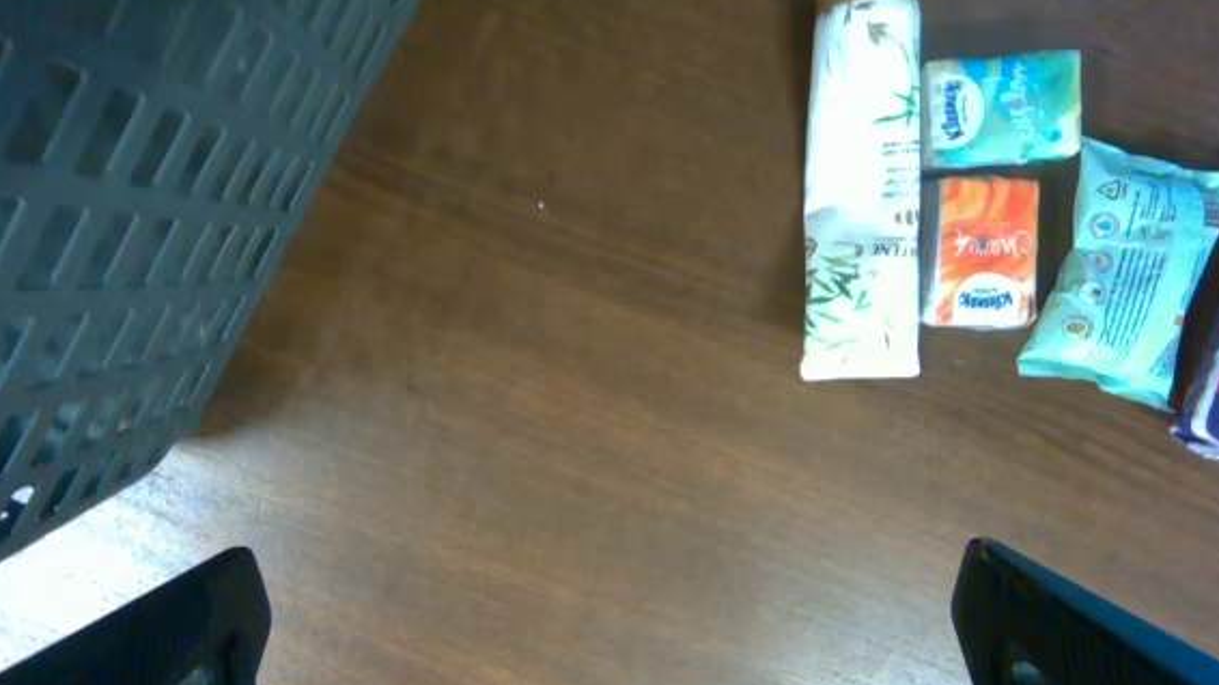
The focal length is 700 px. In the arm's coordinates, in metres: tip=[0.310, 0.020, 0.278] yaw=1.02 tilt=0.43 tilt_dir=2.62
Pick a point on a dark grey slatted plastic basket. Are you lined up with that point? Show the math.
Dark grey slatted plastic basket: at (151, 74)
Going straight down, the gripper lands at: (624, 381)
Error right in the picture ≈ -0.134 m
Error up in the picture ≈ 0.104 m
Picture right, in the arm's axes = (cos(yaw), sin(yaw)) = (cos(1.02), sin(1.02)) = (0.523, 0.852)
Picture up, in the arm's axes = (-sin(yaw), cos(yaw)) = (-0.852, 0.523)
Move = error right * picture right + error up * picture up = -0.134 * (0.523, 0.852) + 0.104 * (-0.852, 0.523) = (-0.159, -0.060) m
Goal = tip + move = (0.310, 0.020) + (-0.159, -0.060) = (0.151, -0.040) m
Distance to move = sqrt((-0.159)^2 + (-0.060)^2) = 0.170 m
Lined up (within 0.02 m)? 0.170 >= 0.02, so no
